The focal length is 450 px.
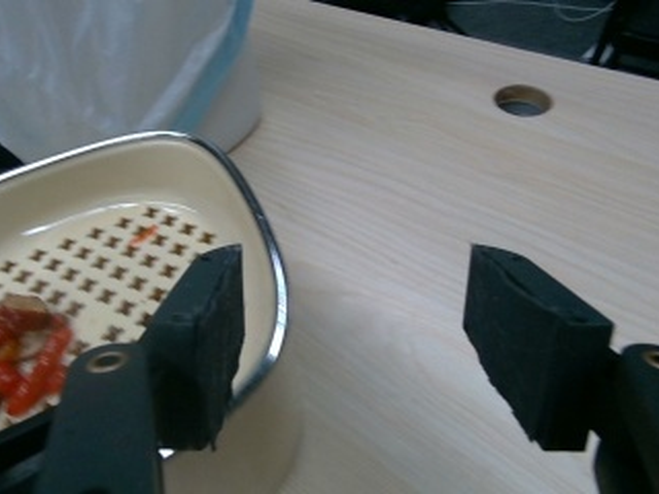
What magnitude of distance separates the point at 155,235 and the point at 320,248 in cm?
14.1

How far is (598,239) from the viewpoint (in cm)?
29.9

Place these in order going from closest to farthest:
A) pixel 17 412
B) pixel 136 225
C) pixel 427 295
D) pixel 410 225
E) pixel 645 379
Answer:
pixel 645 379, pixel 17 412, pixel 136 225, pixel 427 295, pixel 410 225

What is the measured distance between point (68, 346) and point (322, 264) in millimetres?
172

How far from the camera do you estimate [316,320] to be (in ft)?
0.908

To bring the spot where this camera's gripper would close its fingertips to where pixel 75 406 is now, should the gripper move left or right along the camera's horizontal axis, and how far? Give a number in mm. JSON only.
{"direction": "left", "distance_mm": 38}

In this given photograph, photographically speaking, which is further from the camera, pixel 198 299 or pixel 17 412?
pixel 17 412

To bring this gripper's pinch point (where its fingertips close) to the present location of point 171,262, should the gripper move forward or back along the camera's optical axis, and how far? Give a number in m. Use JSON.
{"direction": "forward", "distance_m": 0.067}

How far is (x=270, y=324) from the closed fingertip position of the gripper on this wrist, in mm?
33

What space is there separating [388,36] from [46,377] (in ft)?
1.548

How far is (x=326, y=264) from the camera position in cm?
30.3

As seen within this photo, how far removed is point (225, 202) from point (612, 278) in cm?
24.1

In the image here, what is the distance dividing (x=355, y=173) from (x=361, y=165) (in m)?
0.011

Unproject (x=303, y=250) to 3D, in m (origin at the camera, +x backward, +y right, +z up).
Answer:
(-0.312, -0.018, -0.002)

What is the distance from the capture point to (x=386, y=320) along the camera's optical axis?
27.3cm

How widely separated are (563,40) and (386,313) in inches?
70.84

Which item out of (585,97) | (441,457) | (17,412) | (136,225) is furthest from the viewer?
(585,97)

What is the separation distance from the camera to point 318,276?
0.974ft

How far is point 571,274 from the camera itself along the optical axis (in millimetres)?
283

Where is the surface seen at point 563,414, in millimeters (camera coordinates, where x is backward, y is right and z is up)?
(-74, 38, -28)

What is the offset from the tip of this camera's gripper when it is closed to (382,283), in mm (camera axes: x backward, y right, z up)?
(-177, 28, -17)

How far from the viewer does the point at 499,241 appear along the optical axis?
30.4 centimetres

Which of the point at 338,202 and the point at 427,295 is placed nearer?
the point at 427,295

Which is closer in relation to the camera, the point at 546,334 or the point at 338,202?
the point at 546,334

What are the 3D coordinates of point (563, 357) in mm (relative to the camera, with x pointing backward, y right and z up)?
(-70, 36, -17)

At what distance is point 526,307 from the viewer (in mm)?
78

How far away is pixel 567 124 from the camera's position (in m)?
0.376
